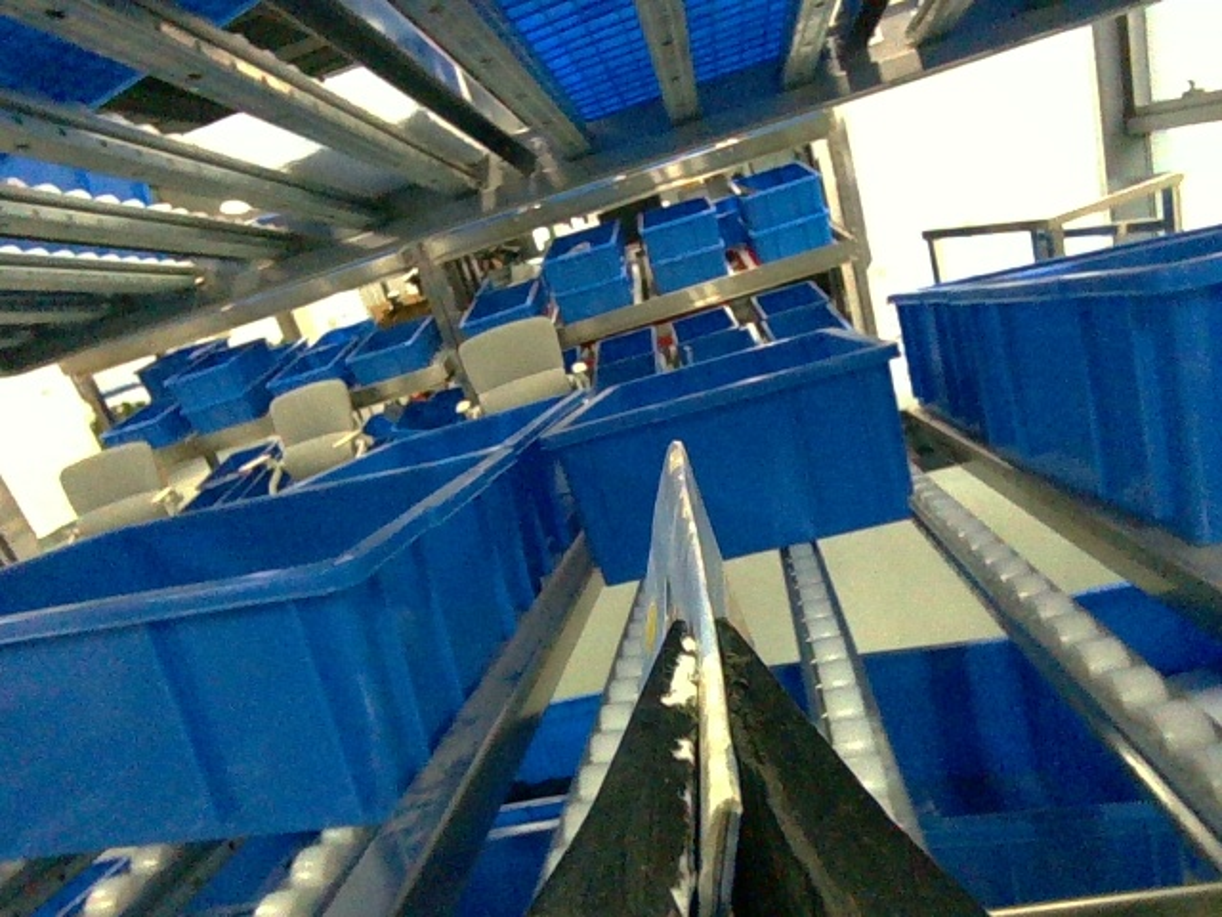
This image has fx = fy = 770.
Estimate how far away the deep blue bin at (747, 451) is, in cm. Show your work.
True span ≈ 32.2 cm
Edges: (574, 493), (898, 416)
Span in the image = √((898 - 574)² + (493 - 416)²) = 333 px
Depth = focal length · true span / span in the image = 770 · 32.2 / 333 = 74.5 cm
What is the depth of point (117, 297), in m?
1.22
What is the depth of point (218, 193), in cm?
91.6
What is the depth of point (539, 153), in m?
1.06
